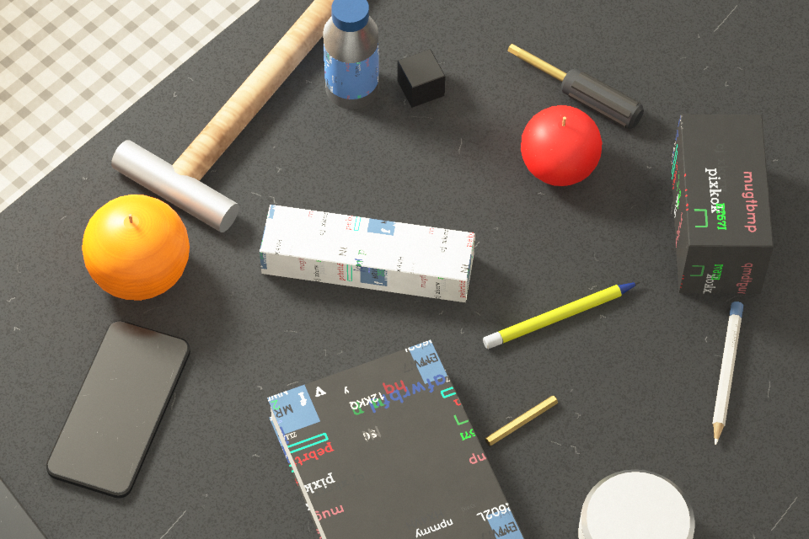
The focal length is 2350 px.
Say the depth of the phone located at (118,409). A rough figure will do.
Approx. 6 ft

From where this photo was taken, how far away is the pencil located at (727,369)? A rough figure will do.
Approx. 6 ft

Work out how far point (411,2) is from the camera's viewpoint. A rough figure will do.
Approx. 7 ft

